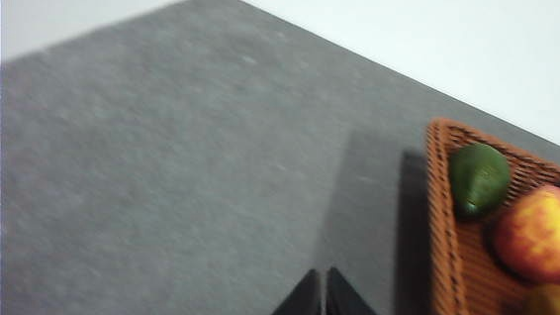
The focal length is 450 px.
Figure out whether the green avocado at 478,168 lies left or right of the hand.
Right
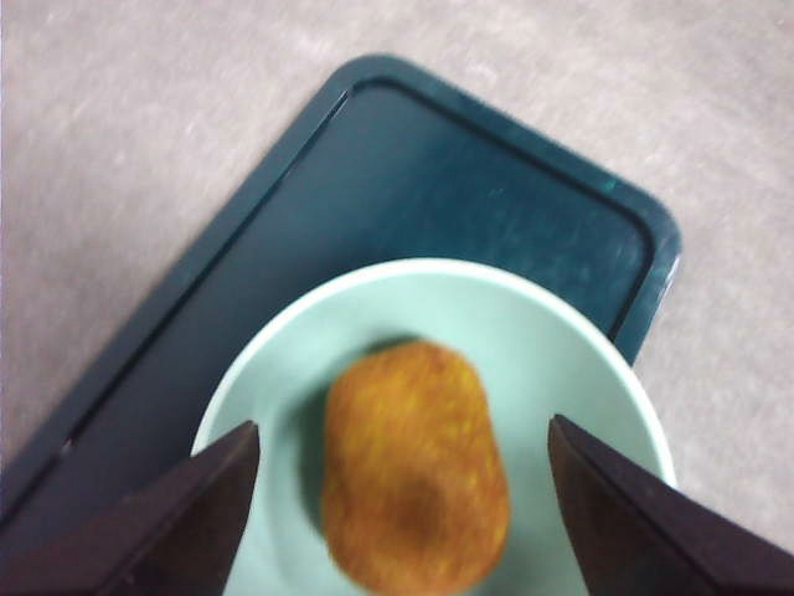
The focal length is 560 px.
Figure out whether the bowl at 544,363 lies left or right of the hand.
Right
